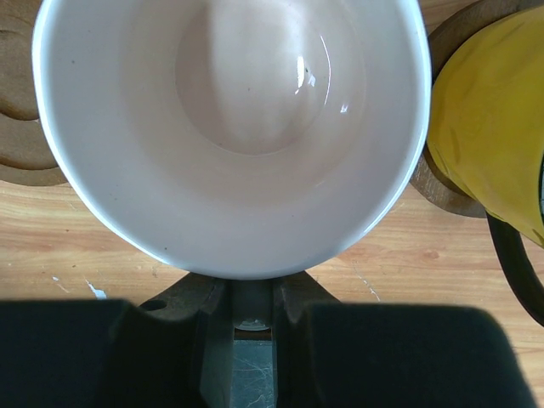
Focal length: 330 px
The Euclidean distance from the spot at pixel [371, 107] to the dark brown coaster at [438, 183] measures 9.7 centimetres.
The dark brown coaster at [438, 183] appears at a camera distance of 17.4 centimetres.
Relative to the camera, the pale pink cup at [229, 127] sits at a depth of 14.5 centimetres.
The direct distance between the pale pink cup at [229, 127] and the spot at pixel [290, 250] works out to 7.5 centimetres.
